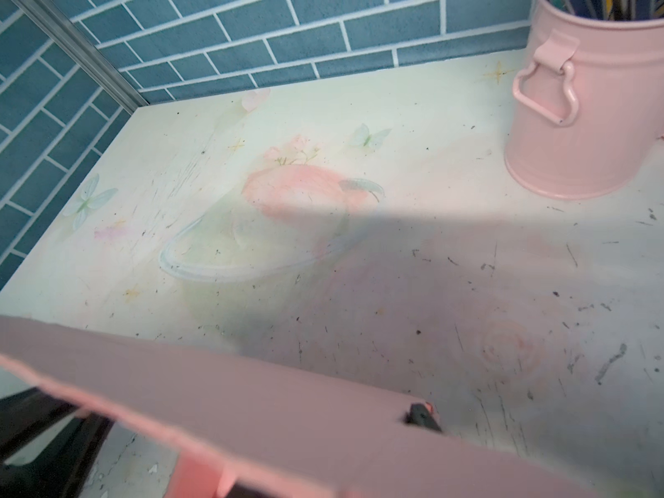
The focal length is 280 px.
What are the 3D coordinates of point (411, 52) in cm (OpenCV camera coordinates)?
(10.6, -24.3, 37.5)

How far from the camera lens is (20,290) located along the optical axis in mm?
440

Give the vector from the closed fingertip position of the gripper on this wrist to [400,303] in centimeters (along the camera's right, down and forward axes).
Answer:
(5.0, -1.3, 12.8)

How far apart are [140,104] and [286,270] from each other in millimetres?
605

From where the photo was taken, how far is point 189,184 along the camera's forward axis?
1.349 feet

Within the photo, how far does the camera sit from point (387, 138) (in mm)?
311

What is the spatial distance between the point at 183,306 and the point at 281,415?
258 mm

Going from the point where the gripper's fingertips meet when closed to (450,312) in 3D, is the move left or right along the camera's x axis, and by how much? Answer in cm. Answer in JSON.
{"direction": "right", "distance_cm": 8.4}

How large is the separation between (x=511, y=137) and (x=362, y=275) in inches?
6.38

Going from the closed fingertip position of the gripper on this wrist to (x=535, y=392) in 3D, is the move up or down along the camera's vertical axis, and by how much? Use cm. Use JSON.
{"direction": "down", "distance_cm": 2.8}

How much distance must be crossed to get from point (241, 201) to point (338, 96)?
18.2 centimetres

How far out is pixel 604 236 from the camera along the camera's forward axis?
18.8 centimetres

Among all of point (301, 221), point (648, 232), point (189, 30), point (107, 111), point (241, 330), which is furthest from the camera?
point (107, 111)

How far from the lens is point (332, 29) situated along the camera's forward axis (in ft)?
1.27

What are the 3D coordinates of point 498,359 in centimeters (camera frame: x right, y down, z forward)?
(11.1, 6.9, 17.8)

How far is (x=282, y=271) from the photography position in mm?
277

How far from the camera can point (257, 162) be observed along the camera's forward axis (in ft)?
1.24

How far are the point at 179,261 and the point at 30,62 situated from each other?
0.48m

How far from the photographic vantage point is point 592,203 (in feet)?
0.66

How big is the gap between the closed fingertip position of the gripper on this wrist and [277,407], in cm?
2.3

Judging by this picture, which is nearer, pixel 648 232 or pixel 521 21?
pixel 648 232

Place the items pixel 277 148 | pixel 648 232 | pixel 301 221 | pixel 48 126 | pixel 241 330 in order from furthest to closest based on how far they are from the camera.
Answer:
pixel 48 126
pixel 277 148
pixel 301 221
pixel 241 330
pixel 648 232

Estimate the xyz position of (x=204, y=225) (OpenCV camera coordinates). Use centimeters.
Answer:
(-15.5, -2.6, 35.6)

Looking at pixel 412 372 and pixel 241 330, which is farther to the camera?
pixel 241 330

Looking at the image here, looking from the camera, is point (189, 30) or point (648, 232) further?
point (189, 30)

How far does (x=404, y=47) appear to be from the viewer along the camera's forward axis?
1.231ft

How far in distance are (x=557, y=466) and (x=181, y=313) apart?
1.065 feet
